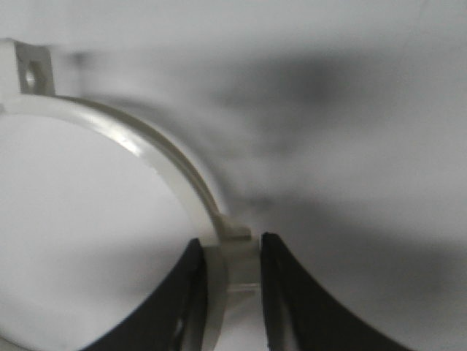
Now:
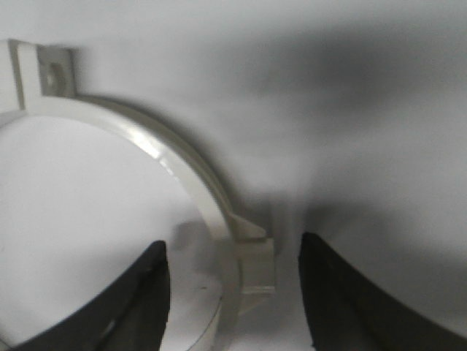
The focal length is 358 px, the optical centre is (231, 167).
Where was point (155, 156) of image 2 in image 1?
[138, 155]
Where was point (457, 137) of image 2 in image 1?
[394, 150]
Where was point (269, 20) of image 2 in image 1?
[242, 41]
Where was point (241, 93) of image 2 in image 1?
[215, 102]
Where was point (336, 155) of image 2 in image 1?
[294, 160]
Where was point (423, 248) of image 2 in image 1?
[364, 244]
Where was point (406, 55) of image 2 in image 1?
[355, 79]
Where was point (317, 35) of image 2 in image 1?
[281, 57]
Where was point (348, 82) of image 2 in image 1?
[306, 99]
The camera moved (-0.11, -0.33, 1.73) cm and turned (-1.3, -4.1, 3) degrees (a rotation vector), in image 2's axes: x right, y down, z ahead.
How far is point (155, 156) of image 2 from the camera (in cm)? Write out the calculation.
In image 1: (138, 155)
Lens distortion: small
Corrected for the turn = (138, 155) rotated by (1.3, 4.1, -3) degrees = (164, 151)
Disparity in x = 164 - 155 = 9 px, too small to triangulate
Depth ≈ 10.9 cm
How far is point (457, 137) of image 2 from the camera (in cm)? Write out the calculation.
In image 1: (394, 150)
Lens distortion: small
Corrected for the turn = (394, 150) rotated by (1.3, 4.1, -3) degrees = (425, 132)
Disparity in x = 425 - 457 = -32 px
Pixels from centre = 425 - 231 = 194 px
Depth = (focal length × move right - pixels from centre × move ahead) / disparity = (358 × (-0.11) - 194 × 1.73) / (-32) = (-39.38 - 335.62) / (-32) = -375 / (-32) = 11.7 cm
